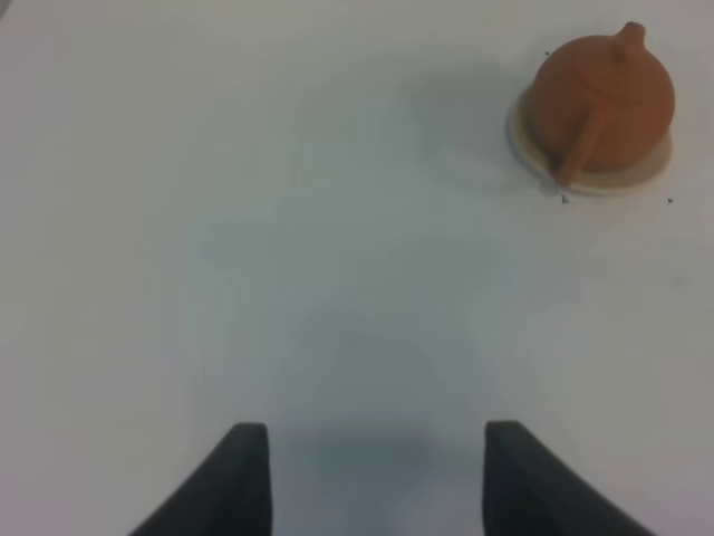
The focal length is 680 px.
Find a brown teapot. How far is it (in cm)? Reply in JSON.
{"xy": [600, 95], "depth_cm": 39.4}
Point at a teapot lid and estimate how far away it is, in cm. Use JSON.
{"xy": [616, 64], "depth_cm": 39.2}
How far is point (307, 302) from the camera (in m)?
0.37
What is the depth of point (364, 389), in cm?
35.0
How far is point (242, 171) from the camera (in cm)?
41.8
